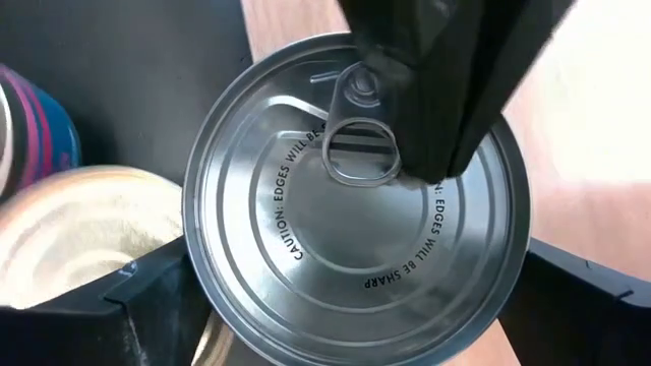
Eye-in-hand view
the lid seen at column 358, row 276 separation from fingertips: 3.2 centimetres
